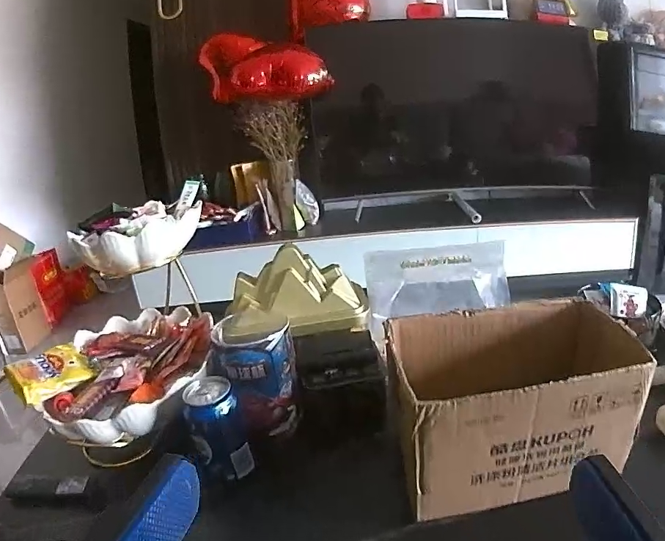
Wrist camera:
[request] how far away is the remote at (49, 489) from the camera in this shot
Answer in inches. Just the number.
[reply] 17.6
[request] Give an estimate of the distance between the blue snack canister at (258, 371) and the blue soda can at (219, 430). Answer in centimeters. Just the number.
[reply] 8.4
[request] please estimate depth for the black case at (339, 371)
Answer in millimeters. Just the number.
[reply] 539
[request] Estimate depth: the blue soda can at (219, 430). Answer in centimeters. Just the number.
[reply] 43.4
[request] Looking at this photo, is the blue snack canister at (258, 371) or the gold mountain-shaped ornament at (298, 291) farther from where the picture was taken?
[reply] gold mountain-shaped ornament
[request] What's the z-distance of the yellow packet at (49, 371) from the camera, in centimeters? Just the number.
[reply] 49.8
